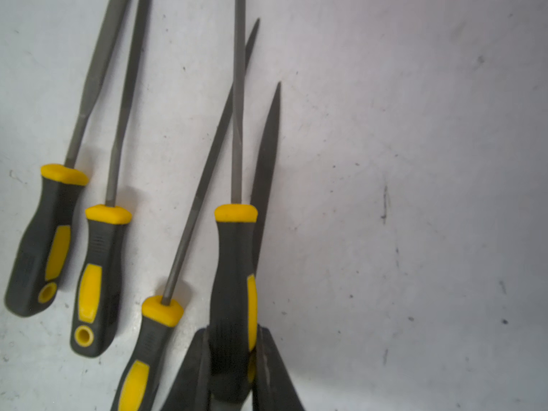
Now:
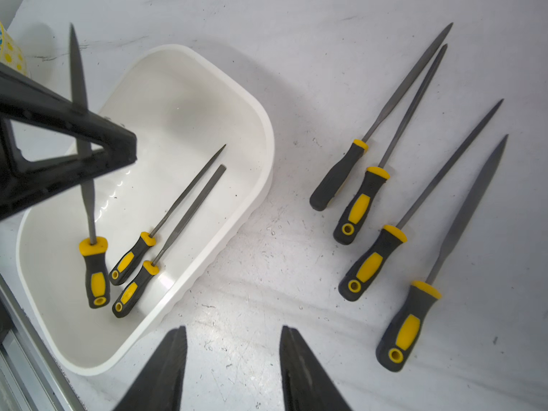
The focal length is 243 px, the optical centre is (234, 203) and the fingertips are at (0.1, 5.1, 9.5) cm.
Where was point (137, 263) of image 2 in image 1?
out of view
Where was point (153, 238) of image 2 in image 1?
out of view
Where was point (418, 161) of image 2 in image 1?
[171, 166]
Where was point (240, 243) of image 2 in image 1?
out of view
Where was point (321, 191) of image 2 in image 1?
[15, 288]
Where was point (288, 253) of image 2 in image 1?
[38, 384]
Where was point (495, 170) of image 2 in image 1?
[277, 150]
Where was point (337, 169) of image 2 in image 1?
[30, 236]
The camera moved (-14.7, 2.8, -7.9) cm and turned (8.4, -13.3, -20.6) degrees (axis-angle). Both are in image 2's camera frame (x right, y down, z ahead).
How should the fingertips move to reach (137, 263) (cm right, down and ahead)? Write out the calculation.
In image 1: out of view, so can't triangulate
Estimated depth ≈ 25.6 cm
Right of the camera ≈ -10.2 cm
Down from the camera ≈ 5.9 cm
Offset = (right, down, depth) − fingertips = (-10.2, 5.9, 25.6) − (0.1, 5.1, 9.5) = (-10.3, 0.8, 16.1) cm
Between the fingers? no
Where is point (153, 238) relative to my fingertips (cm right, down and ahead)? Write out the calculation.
In image 1: out of view, so can't triangulate
Estimated depth ≈ 25.5 cm
Right of the camera ≈ -8.5 cm
Down from the camera ≈ 3.5 cm
Offset = (right, down, depth) − fingertips = (-8.5, 3.5, 25.5) − (0.1, 5.1, 9.5) = (-8.6, -1.6, 16.0) cm
Between the fingers? no
